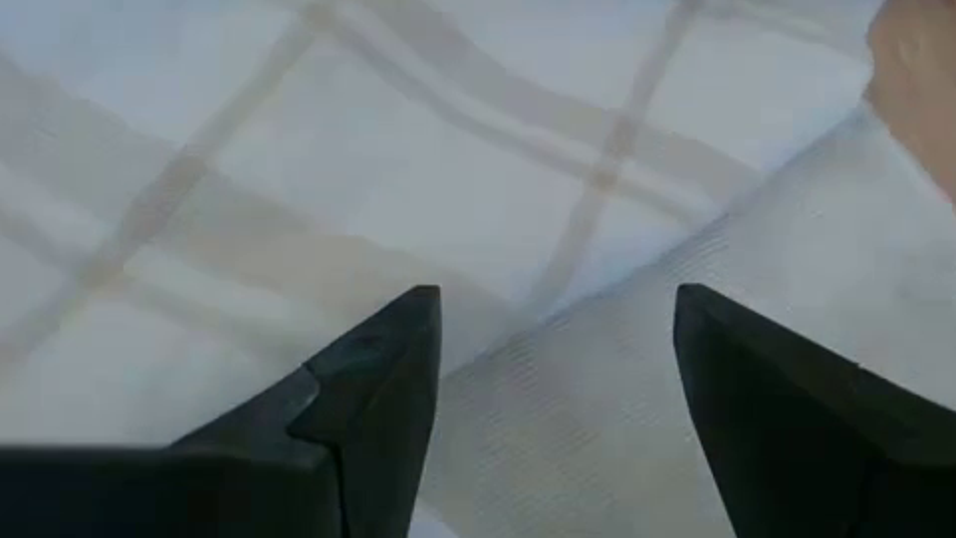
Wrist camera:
If you want to line up with the cloth located at 281,84, is it a left or a right move? Tell me briefly.
Answer: Pretty sure it's left.
Gripper vs the cloth located at 281,84 in the camera picture: move up or move down to point straight at it? Tell me briefly.
Answer: Head up to aim at the cloth located at 281,84.
Is the cloth located at 281,84 still farther away than 20 mm along the line the tool tip is pointing? Write 1 for yes and 0 for no.
Answer: 1
